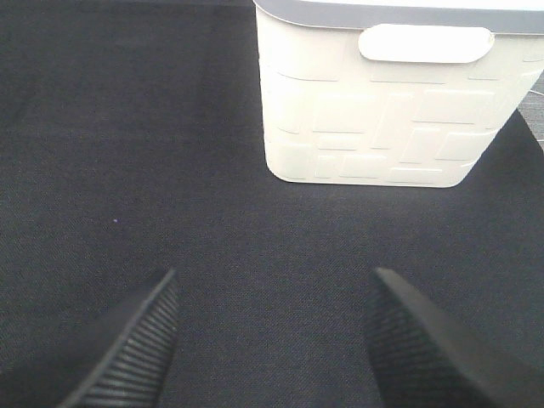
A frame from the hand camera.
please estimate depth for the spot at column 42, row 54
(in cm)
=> Its depth is about 57.3 cm.
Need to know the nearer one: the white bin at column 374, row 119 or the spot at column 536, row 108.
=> Closer: the white bin at column 374, row 119
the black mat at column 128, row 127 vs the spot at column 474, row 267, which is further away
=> The black mat at column 128, row 127 lies farther out.
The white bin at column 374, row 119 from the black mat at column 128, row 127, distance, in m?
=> Best guess: 0.283 m.
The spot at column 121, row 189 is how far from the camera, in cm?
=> The spot at column 121, row 189 sits about 43.4 cm away.
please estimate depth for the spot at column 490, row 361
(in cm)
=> The spot at column 490, row 361 sits about 8.0 cm away.
